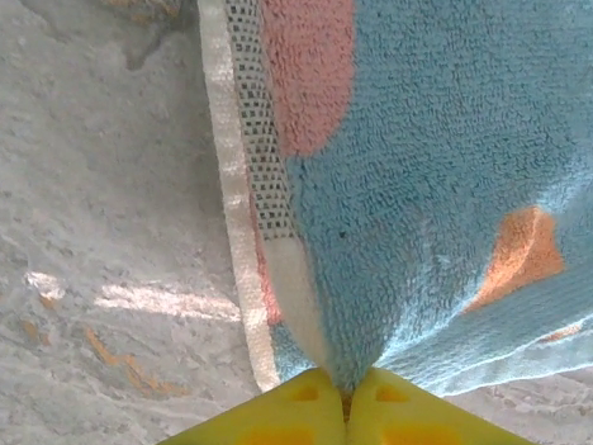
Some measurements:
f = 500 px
**Depth estimate for point (504, 288), please. Measure in centimetres. Digits only.**
14

**In this picture, how far from the camera is point (469, 293) (centimetres)? Digits only.**
13

**Estimate how far from the lens point (326, 427) is. Measure in centimetres. Digits only.**
7

**Which one is deeper in the image, point (327, 70) or point (240, 388)?**
point (240, 388)

**Straight-line distance, point (327, 70) to point (240, 388) (centimetres)? Digits only.**
9

